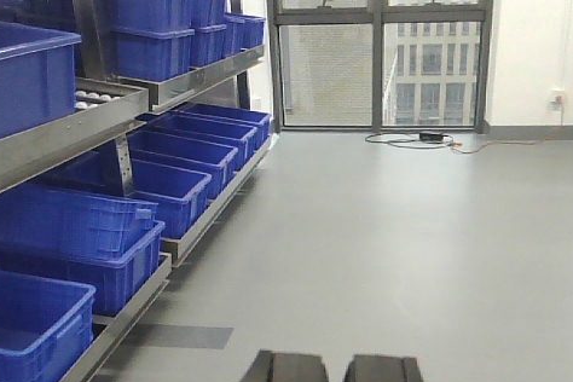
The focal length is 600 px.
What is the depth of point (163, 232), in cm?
204.1
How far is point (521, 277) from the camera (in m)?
2.277
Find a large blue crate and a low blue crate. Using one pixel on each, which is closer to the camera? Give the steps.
Large blue crate: pixel (9, 71), depth ≈ 117.9 cm
Low blue crate: pixel (148, 55), depth ≈ 195.1 cm
Depths: 117.9 < 195.1
Answer: large blue crate
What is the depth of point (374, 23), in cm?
410.0
